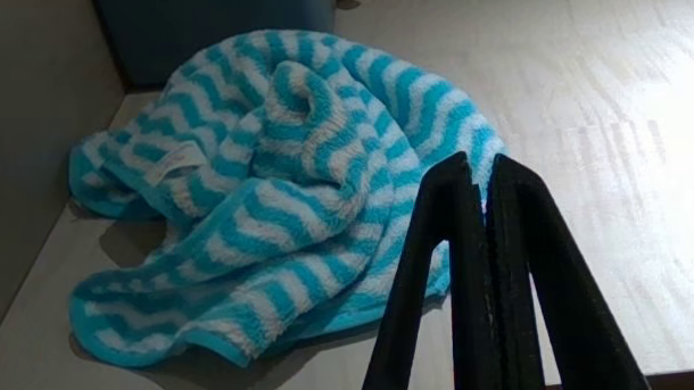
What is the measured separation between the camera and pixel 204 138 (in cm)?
40.2

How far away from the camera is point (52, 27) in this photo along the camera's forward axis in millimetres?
488

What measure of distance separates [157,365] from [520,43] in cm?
36.9

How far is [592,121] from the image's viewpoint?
474 millimetres

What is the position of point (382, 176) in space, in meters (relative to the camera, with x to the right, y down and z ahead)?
(0.019, -0.009, 0.373)

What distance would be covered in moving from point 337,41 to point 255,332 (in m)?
0.19

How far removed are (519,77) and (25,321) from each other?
356 millimetres

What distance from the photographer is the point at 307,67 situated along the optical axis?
0.40 metres

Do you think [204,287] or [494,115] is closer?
[204,287]

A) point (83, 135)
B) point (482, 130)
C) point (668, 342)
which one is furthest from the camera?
point (83, 135)

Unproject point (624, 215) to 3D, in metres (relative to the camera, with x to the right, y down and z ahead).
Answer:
(0.155, 0.011, 0.399)

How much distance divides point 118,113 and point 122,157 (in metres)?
0.16

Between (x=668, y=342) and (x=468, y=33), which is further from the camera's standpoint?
(x=468, y=33)

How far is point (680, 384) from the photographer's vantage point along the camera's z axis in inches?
12.43

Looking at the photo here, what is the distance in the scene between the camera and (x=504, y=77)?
0.54 metres

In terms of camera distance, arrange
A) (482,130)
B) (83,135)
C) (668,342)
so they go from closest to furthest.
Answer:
(668,342)
(482,130)
(83,135)

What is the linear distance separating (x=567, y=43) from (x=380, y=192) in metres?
0.27

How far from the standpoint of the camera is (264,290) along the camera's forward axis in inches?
12.88

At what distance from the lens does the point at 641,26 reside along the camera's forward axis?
567 mm

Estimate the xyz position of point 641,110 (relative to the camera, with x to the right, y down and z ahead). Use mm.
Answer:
(195, -56, 475)

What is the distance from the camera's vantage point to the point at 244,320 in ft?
1.04

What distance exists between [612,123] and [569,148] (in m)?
0.04
